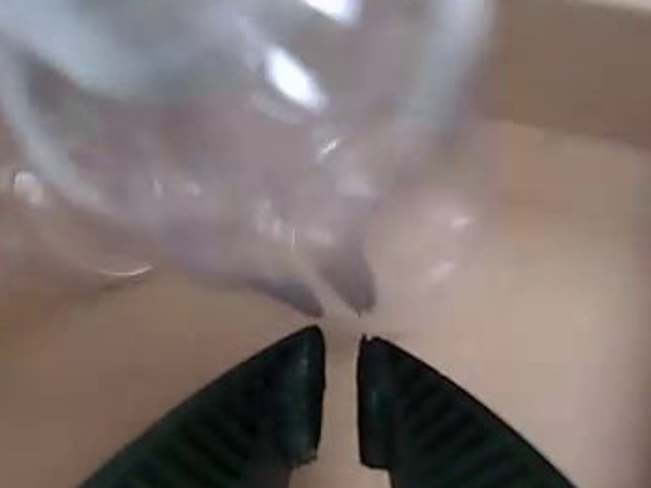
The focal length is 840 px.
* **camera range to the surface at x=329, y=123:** 7.2 in
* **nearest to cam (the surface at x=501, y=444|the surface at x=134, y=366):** the surface at x=501, y=444
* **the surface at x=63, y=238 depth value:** 7.5 in
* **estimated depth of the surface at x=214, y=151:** 7.2 in
